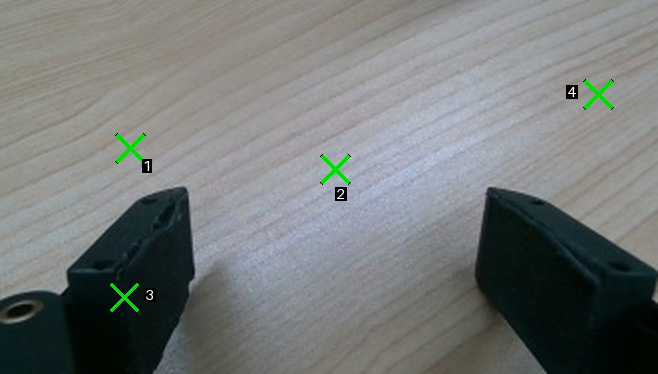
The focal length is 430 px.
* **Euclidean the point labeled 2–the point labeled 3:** 0.072 m.
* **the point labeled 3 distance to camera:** 0.061 m.
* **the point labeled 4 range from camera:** 0.137 m.
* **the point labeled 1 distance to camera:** 0.125 m.
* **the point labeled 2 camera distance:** 0.122 m.
